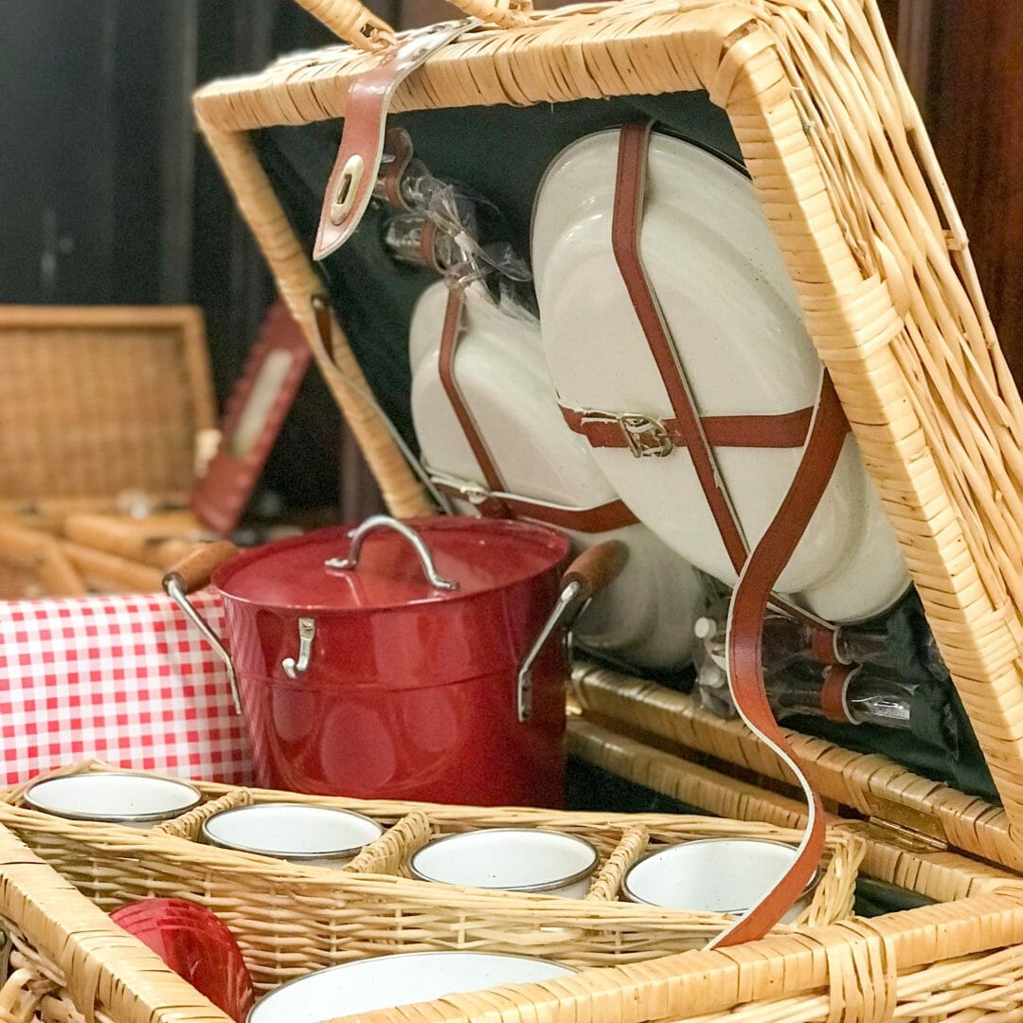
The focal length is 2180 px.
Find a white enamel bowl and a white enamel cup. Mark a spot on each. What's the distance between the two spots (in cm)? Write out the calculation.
White enamel bowl: pixel (716, 359), depth ≈ 95.4 cm
White enamel cup: pixel (714, 877), depth ≈ 99.1 cm
Difference in the image plane ≈ 23.2 cm
Depth difference = 99.1 - 95.4 = 3.7 cm
Distance = √(difference in the image plane² + depth difference²) = √(23.2² + 3.7²) = 23.5 cm
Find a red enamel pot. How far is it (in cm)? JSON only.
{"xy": [405, 655], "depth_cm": 105.5}
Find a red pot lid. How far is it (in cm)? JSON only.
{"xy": [391, 565], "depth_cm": 114.3}
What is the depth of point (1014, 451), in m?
0.918
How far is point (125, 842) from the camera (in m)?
0.989
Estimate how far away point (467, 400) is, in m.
1.184
